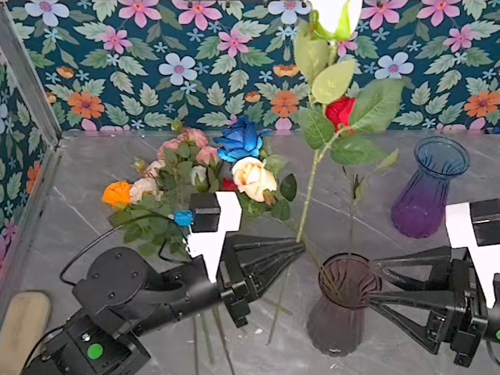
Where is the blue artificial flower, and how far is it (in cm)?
(243, 140), 61.1 cm
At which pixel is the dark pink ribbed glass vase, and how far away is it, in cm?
(349, 280), 77.8 cm
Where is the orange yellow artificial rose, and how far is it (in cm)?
(118, 194), 105.0 cm
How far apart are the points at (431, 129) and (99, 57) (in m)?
0.840
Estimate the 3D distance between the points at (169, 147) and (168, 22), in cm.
27.7
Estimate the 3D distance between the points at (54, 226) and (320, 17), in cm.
85.2
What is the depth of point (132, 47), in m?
1.069
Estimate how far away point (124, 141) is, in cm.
121.9
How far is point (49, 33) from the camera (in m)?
1.037
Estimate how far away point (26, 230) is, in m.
1.099
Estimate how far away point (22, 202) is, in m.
1.139
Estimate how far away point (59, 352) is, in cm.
49.0
